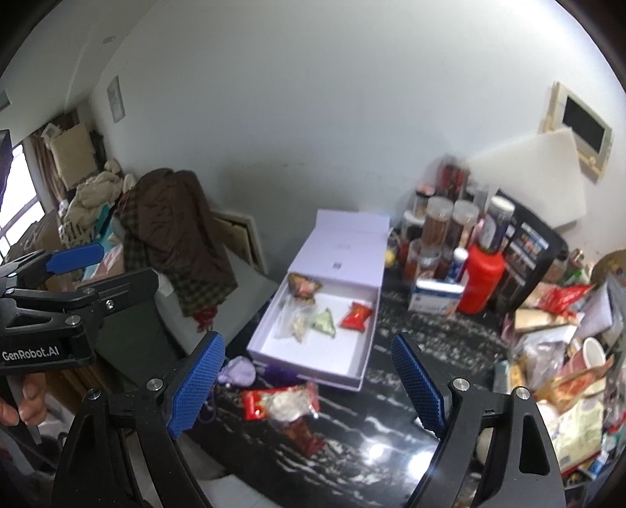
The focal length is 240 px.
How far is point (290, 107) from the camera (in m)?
0.651
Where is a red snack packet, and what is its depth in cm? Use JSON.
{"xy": [359, 313], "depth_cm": 49.9}
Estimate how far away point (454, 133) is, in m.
0.460
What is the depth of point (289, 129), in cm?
70.8
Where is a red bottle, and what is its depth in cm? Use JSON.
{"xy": [485, 269], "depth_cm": 40.6}
